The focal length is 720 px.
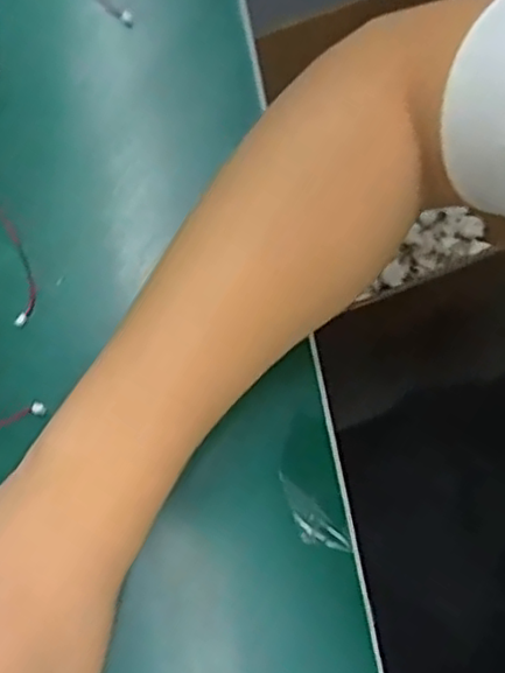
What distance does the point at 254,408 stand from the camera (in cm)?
32.9

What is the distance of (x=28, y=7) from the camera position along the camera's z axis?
0.379 meters

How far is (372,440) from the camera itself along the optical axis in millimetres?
434

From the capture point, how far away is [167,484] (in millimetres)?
293

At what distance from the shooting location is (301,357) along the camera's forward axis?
0.333 metres

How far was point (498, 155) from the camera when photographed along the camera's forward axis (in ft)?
0.943

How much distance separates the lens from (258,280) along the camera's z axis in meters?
0.339

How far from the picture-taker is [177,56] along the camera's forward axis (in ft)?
1.374

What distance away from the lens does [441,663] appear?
0.434m

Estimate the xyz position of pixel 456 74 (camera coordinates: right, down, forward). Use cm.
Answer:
(7.9, -10.4, 29.4)
